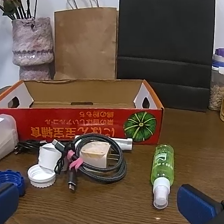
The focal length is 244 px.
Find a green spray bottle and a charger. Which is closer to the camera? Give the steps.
Green spray bottle: pixel (161, 170), depth ≈ 32.3 cm
Charger: pixel (98, 157), depth ≈ 35.8 cm
Compare the depths: 32.3 < 35.8
Answer: green spray bottle
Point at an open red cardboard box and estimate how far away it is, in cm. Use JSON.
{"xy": [75, 121], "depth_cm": 43.2}
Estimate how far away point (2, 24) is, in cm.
81.2
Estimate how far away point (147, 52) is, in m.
0.610
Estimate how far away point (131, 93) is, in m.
0.640
